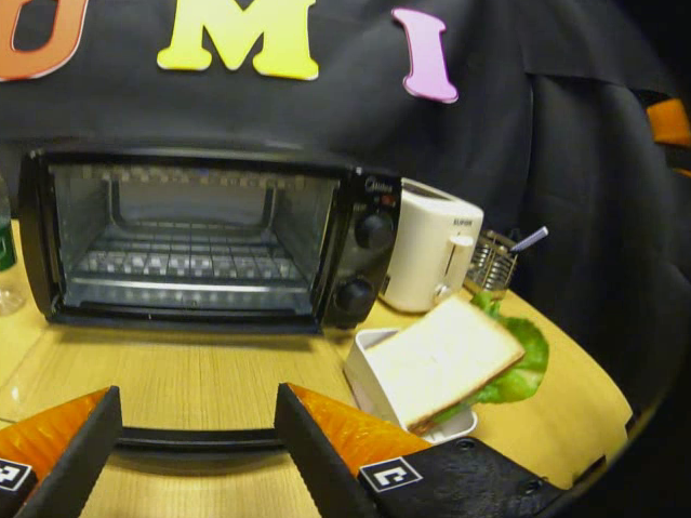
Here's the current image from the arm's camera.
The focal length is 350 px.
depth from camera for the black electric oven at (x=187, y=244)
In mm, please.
392 mm

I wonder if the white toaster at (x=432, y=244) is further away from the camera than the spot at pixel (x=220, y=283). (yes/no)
yes

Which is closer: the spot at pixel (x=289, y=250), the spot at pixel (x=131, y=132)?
the spot at pixel (x=289, y=250)

